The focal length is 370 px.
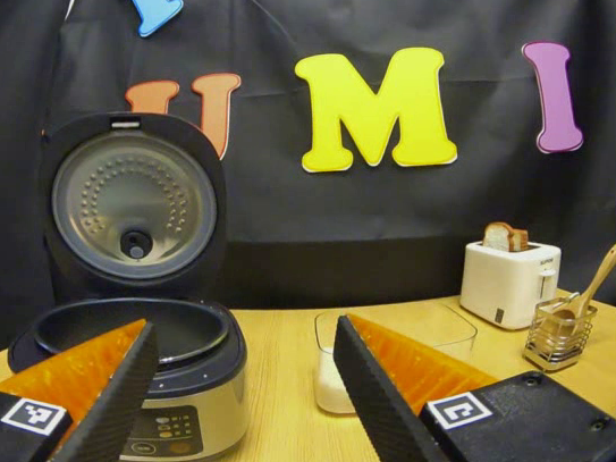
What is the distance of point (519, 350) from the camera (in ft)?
1.55

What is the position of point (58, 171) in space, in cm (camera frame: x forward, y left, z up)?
(31.0, 26.3, 6.2)

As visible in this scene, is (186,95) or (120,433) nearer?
(120,433)

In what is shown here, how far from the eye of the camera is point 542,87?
60.0 cm

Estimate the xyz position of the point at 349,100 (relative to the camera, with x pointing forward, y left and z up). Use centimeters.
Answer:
(69.5, -9.4, 30.1)

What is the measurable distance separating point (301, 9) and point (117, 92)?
0.54 meters

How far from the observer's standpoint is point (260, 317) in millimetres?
735

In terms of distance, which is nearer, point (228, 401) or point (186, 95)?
point (228, 401)

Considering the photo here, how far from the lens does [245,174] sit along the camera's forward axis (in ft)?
2.46

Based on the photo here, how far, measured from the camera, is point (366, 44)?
66.7cm

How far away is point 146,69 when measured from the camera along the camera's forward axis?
77.0 cm

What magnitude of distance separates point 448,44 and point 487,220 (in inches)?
16.94

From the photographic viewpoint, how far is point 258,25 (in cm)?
71.2

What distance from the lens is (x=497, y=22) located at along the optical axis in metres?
0.60

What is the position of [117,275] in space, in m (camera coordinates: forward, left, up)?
(0.378, 0.219, -0.067)

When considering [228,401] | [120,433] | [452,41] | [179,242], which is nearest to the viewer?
[120,433]

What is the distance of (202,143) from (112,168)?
10.4 centimetres

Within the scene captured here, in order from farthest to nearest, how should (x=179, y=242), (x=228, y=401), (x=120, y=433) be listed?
(x=179, y=242) > (x=228, y=401) > (x=120, y=433)

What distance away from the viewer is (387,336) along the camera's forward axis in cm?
13.6

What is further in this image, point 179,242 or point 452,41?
point 452,41

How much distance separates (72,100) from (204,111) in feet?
1.35

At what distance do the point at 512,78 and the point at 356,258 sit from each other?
558 millimetres

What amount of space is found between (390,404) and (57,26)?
1249 millimetres
